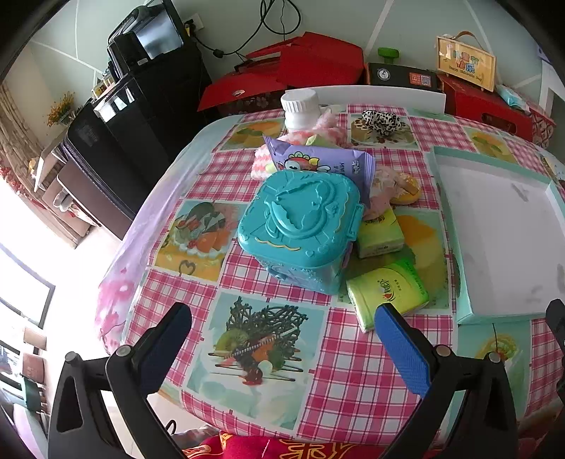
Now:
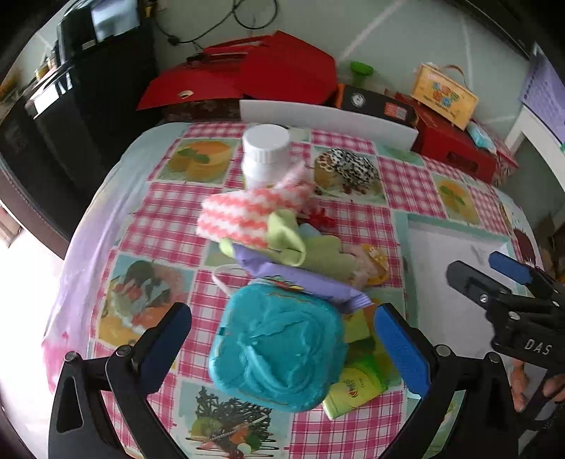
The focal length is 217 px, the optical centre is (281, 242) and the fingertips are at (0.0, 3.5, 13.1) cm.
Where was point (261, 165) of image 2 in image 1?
[297, 115]
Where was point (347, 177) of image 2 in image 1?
[377, 128]
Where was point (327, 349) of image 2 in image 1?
[340, 203]
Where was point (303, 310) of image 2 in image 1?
[320, 177]
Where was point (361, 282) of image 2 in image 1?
[388, 191]
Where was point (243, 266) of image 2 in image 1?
[273, 152]
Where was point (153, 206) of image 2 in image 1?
[217, 167]
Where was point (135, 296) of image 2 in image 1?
[194, 226]
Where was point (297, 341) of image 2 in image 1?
[312, 195]
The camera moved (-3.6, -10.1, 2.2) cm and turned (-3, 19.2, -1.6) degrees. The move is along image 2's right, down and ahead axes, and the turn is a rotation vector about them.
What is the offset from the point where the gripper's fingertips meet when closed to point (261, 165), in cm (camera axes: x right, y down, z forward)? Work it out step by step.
Same point in image 1: (297, 115)
Lens distortion: too large to triangulate
Depth by eye ≈ 21.1 cm
Right of the camera ≈ -2.1 cm
Down from the camera ≈ -7.9 cm
From the fingertips = (right, down, depth) - fingertips = (-2.1, -7.9, 21.1) - (0.0, 3.5, 13.1) = (-2.1, -11.4, 8.0) cm
Between the fingers? no
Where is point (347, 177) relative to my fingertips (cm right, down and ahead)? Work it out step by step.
Same point in image 1: (377, 128)
Lens distortion: too large to triangulate
Depth by eye ≈ 28.8 cm
Right of the camera ≈ 9.3 cm
Down from the camera ≈ -9.3 cm
From the fingertips = (right, down, depth) - fingertips = (9.3, -9.3, 28.8) - (0.0, 3.5, 13.1) = (9.3, -12.8, 15.7) cm
Between the fingers? no
